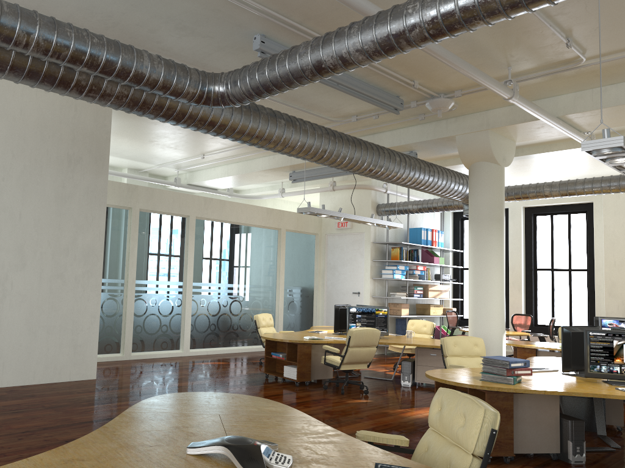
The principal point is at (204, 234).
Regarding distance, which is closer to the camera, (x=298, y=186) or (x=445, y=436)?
(x=445, y=436)

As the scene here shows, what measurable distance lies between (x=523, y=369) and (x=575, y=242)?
16.7 metres

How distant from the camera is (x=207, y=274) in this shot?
1218 cm

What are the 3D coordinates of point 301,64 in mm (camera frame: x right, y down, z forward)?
(818, -1435, 4570)

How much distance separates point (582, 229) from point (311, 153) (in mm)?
16429

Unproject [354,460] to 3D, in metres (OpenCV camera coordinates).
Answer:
(0.76, 1.15, 2.75)

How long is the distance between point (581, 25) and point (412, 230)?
9.03 meters

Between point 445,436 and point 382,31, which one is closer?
point 445,436

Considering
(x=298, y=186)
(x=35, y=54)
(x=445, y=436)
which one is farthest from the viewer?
(x=298, y=186)

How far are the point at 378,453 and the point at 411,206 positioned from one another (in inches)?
432

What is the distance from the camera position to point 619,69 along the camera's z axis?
263 inches

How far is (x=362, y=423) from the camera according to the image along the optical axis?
21.2 feet

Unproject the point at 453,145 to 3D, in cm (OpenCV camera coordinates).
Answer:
(430, -153, 936)

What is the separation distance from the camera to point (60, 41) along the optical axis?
172 inches

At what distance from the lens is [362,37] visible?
410 centimetres

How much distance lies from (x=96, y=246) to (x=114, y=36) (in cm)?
347

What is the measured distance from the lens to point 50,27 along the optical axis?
4304mm

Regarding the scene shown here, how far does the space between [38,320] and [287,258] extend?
7478mm

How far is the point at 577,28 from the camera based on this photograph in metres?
5.71

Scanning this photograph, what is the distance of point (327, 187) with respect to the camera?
13.7m

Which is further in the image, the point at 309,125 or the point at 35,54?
the point at 309,125

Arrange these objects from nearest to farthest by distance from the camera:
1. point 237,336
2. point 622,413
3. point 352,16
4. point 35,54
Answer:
point 35,54 < point 352,16 < point 622,413 < point 237,336

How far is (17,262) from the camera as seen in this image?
7.83m
